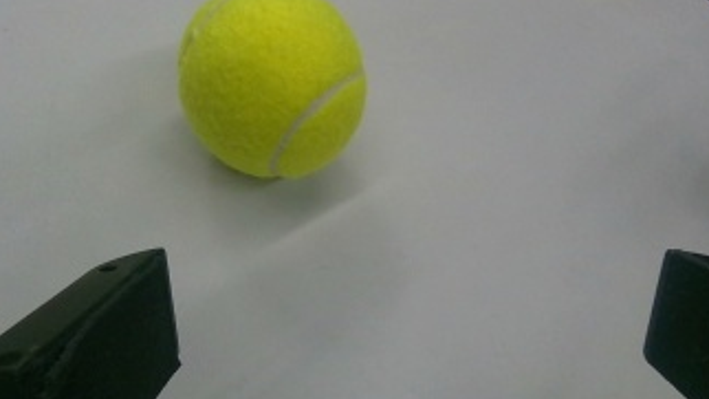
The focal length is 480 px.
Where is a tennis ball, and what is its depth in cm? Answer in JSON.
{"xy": [269, 65], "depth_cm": 14.2}
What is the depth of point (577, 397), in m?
0.190
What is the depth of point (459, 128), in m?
0.239
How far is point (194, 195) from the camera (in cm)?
18.1
